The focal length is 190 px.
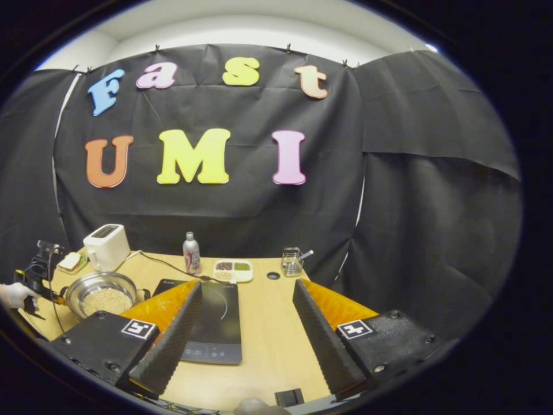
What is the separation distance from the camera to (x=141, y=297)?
432mm

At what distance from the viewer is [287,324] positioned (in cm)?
44.1

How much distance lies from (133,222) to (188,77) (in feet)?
2.987

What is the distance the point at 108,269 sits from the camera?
470mm

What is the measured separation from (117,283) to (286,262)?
2.139ft

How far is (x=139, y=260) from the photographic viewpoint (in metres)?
0.646

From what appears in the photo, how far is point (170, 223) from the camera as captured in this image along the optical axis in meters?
0.781

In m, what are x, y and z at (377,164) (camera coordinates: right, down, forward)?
(0.508, -0.238, 0.804)

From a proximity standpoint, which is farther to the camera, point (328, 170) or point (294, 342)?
point (328, 170)

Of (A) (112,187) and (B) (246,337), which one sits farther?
(A) (112,187)

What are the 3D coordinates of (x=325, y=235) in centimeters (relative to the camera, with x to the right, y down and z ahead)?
(26.7, 16.6, 96.2)

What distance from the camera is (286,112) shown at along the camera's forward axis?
0.790m

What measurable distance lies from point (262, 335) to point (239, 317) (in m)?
0.090

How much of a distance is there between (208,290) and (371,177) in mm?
911

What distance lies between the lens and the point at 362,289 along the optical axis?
0.850 meters

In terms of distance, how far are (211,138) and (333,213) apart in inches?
28.30

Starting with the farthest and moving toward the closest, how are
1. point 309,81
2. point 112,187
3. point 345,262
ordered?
1. point 345,262
2. point 309,81
3. point 112,187

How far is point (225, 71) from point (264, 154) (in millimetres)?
578

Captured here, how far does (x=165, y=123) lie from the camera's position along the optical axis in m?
0.677

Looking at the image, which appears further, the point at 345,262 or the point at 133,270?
the point at 345,262

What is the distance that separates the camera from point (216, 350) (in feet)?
0.888

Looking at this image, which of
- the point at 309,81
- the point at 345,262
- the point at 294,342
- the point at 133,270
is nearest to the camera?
the point at 294,342

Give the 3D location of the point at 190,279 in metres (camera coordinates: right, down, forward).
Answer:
(-0.317, 0.317, 0.606)
